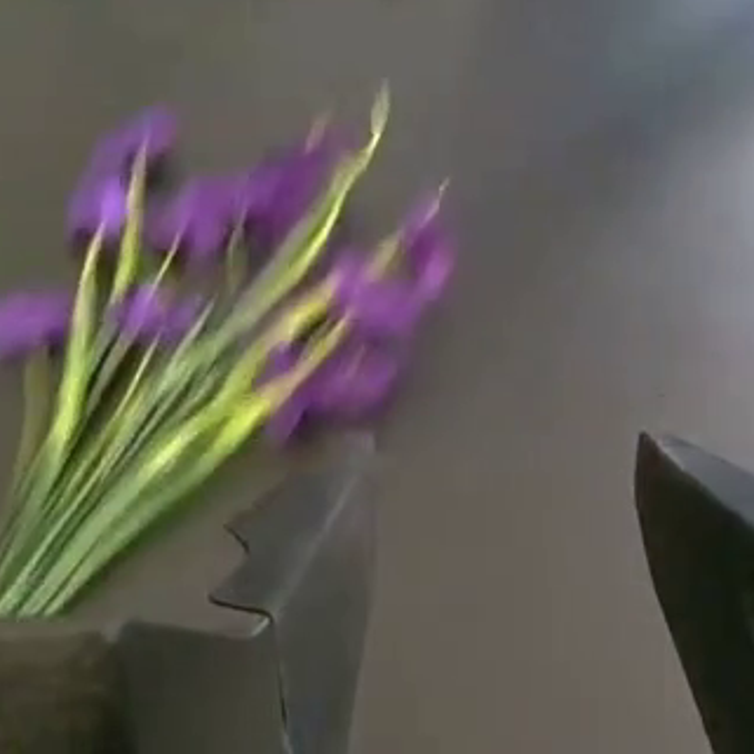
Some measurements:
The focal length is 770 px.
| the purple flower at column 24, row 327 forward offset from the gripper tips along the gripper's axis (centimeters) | 17.2 |
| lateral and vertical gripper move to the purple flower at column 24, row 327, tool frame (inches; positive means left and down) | 6.8, 1.7 |
